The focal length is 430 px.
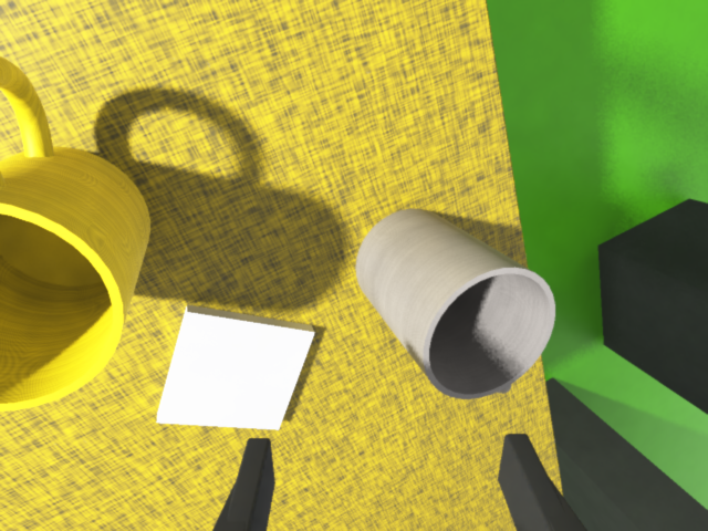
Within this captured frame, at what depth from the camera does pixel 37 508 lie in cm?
26.9

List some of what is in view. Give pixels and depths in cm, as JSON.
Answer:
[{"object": "tile", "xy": [232, 370], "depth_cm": 26.5}, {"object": "mug", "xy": [481, 320], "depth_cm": 25.5}]

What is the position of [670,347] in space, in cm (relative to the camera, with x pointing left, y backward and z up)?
(-102.8, -140.7, -26.7)

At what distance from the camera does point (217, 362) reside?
25.9 centimetres

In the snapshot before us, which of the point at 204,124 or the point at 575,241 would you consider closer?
the point at 204,124

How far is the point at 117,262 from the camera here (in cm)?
14.7

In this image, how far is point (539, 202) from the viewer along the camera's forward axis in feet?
4.480

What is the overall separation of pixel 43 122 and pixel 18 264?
78mm

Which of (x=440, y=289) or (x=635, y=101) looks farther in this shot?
(x=635, y=101)

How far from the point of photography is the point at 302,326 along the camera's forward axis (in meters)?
0.274

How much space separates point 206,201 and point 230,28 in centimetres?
8.4

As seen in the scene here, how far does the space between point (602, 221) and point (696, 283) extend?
0.346m

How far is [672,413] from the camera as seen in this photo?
212.8 cm

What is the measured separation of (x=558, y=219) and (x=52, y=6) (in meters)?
1.469

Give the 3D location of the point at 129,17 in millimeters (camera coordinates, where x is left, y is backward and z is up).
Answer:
(98, -190, 109)

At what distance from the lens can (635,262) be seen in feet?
4.546

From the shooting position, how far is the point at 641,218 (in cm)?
153.5

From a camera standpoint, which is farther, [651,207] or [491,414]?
[651,207]
